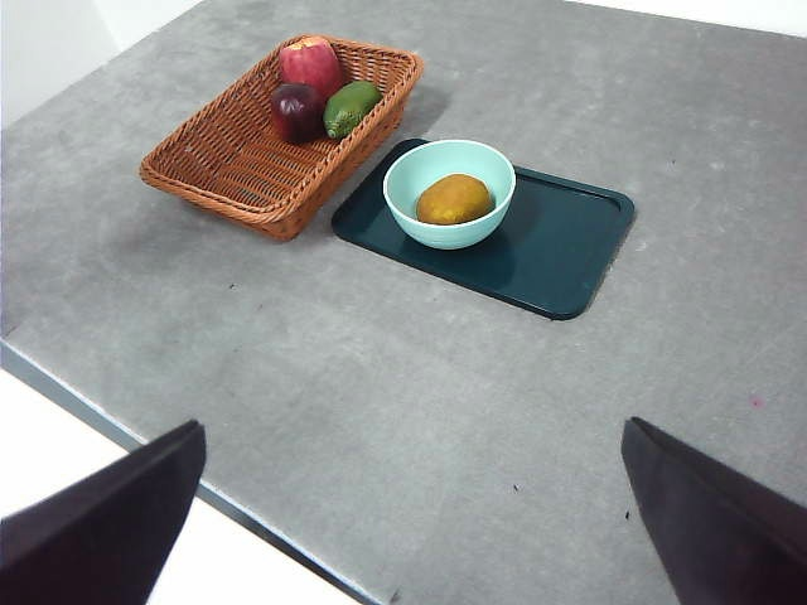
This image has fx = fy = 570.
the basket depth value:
64.9cm
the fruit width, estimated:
6.8cm
